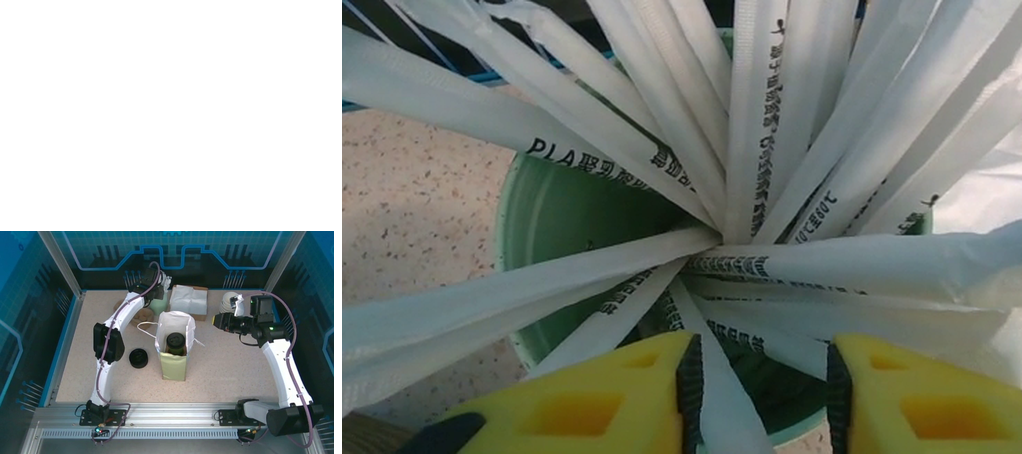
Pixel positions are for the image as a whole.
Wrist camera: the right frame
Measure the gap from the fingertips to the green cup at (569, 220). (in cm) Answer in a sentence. The distance separating the green cup at (569, 220) from the fingertips is 8.9 cm.
